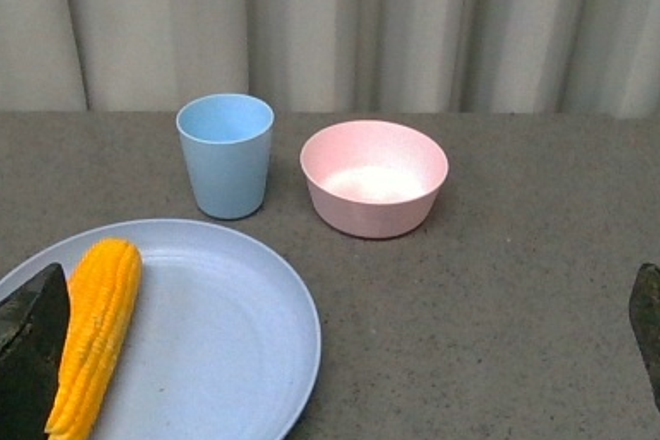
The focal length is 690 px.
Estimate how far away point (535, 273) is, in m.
0.500
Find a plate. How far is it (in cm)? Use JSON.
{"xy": [216, 372], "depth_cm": 42.2}
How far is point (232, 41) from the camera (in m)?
0.676
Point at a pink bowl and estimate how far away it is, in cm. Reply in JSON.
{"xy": [376, 172], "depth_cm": 60.4}
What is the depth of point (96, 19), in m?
0.670
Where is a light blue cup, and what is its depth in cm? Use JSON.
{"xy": [213, 149], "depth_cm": 51.2}
